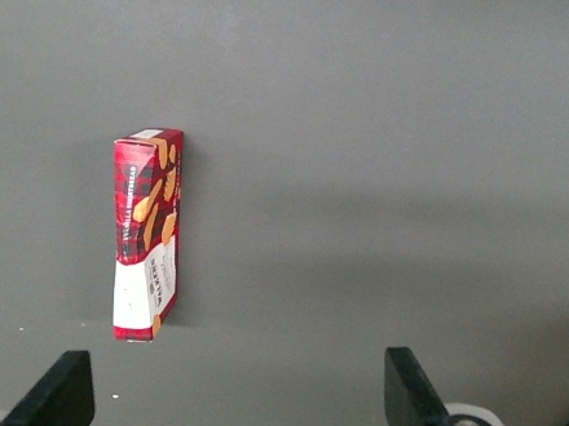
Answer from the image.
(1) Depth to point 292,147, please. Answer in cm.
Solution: 53.1 cm or so.
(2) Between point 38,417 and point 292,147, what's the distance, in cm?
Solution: About 44.2 cm apart.
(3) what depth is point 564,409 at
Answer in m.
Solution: 0.657 m.
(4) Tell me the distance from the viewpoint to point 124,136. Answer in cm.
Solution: The camera is 54.3 cm from point 124,136.
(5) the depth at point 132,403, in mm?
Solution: Estimated at 624 mm.
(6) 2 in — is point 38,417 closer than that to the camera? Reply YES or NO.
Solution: NO
